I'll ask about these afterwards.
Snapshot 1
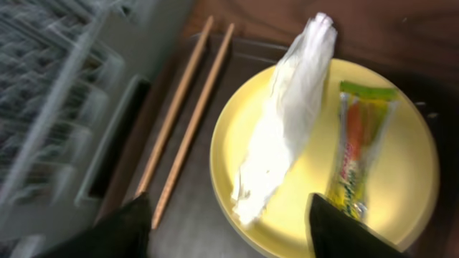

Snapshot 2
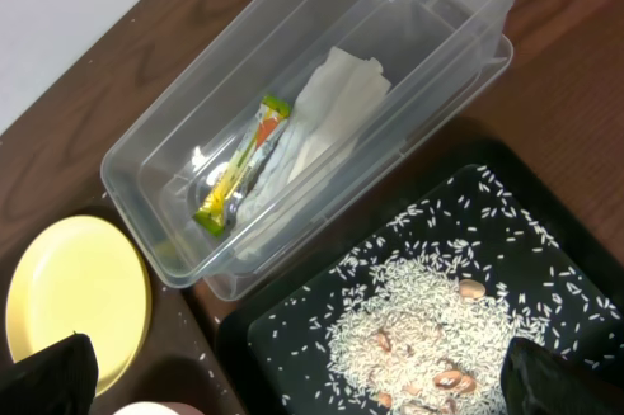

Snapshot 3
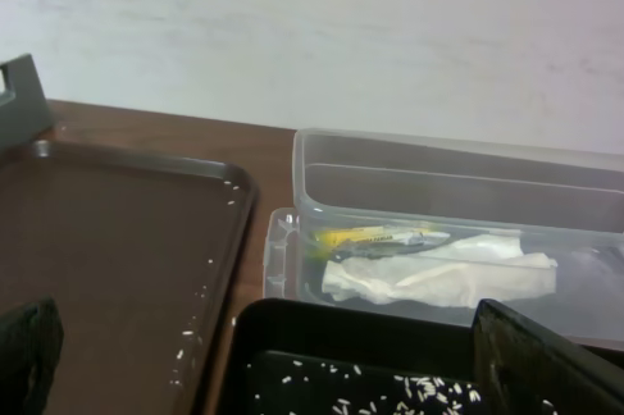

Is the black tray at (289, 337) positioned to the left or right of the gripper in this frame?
With the gripper as reference, the black tray at (289, 337) sits to the right.
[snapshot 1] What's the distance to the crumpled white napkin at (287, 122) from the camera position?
From the lens, the crumpled white napkin at (287, 122) is about 8.5 inches away.
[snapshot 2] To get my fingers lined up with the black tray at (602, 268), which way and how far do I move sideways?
The arm's lateral step to align the jaws with the black tray at (602, 268) is 8.3 inches to the right.
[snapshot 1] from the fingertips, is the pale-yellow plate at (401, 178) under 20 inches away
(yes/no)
yes
